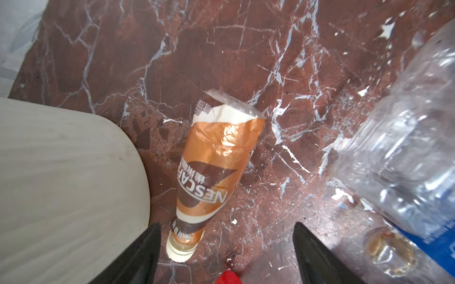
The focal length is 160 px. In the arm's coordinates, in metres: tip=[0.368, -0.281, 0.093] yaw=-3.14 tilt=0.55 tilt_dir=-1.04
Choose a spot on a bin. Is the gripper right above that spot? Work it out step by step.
Bin: at (61, 172)
Where the gripper would land: (247, 192)
Error right in the picture: about -0.133 m
Error up in the picture: about 0.028 m
Picture right, in the arm's axes = (cos(yaw), sin(yaw)) = (cos(-3.14), sin(-3.14)) = (-1.000, -0.002)
Picture up, in the arm's axes = (-sin(yaw), cos(yaw)) = (0.002, -1.000)
Move = error right * picture right + error up * picture up = -0.133 * (-1.000, -0.002) + 0.028 * (0.002, -1.000) = (0.133, -0.028) m
Target = tip + move = (0.368, -0.281) + (0.133, -0.028) = (0.501, -0.309) m
Length of the move = sqrt(0.133^2 + (-0.028)^2) = 0.136 m
Lined up (within 0.02 m)? 0.136 >= 0.02, so no
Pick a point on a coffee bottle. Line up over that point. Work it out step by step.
Coffee bottle: at (216, 157)
Where the gripper would land: (247, 192)
Error right in the picture: about -0.014 m
Error up in the picture: about 0.040 m
Picture right, in the arm's axes = (cos(yaw), sin(yaw)) = (cos(-3.14), sin(-3.14)) = (-1.000, -0.002)
Picture up, in the arm's axes = (-sin(yaw), cos(yaw)) = (0.002, -1.000)
Move = error right * picture right + error up * picture up = -0.014 * (-1.000, -0.002) + 0.040 * (0.002, -1.000) = (0.014, -0.040) m
Target = tip + move = (0.368, -0.281) + (0.014, -0.040) = (0.382, -0.321) m
Length of the move = sqrt(0.014^2 + (-0.040)^2) = 0.042 m
Lined up before moving (within 0.02 m)? 0.042 >= 0.02, so no
